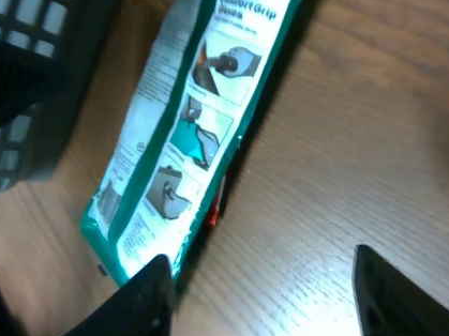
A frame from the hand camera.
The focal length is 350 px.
| lateral gap from the fingertips to the packet | 3 inches left |
| jaw tips to the packet forward along the gripper's axis | 6 inches |
